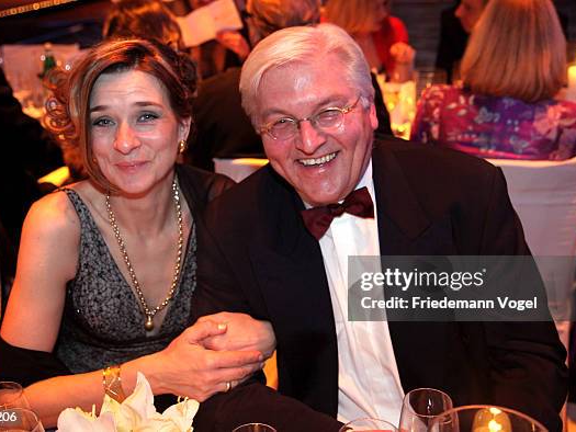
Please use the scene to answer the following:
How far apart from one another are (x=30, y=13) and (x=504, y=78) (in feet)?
15.5

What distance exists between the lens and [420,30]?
26.7 ft

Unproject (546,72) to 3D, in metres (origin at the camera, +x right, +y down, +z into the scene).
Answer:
(1.05, -0.58, 2.94)

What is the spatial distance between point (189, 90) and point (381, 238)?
0.75 metres

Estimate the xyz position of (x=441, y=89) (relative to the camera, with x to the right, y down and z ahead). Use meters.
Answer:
(0.68, -0.56, 3.19)

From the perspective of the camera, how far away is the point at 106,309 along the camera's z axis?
2148 millimetres

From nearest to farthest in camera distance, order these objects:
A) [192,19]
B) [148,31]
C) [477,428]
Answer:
[477,428] < [148,31] < [192,19]

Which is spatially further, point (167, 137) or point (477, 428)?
point (167, 137)

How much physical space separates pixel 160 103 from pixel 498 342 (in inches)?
43.0

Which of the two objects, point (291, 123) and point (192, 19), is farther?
point (192, 19)

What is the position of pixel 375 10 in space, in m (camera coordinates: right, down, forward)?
(0.55, -1.28, 4.50)

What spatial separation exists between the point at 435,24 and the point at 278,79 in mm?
6967

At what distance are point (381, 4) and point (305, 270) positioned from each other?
3077mm

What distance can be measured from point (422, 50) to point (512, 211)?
634cm

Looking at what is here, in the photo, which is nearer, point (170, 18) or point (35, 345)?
point (35, 345)

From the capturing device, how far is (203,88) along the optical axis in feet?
11.2

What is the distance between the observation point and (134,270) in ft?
7.22

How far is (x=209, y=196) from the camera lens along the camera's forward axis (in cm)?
224

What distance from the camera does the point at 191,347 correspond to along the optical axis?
5.64 feet

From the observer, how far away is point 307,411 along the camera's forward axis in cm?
153

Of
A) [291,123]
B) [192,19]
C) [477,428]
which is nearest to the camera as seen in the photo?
[477,428]

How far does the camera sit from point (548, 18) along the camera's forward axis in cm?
296

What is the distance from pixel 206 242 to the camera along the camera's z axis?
195 cm
